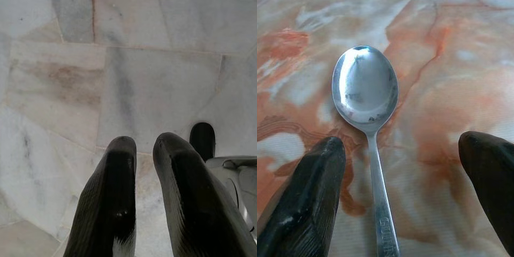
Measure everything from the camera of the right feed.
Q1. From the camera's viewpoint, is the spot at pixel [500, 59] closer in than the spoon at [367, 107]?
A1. no

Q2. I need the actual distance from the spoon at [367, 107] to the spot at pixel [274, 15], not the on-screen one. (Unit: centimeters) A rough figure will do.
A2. 17

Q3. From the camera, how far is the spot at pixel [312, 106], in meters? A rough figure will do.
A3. 0.14

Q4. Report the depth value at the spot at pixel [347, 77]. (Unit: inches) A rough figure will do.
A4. 5

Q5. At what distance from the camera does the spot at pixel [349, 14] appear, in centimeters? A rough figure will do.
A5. 20

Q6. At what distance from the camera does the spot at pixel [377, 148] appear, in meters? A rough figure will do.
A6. 0.12

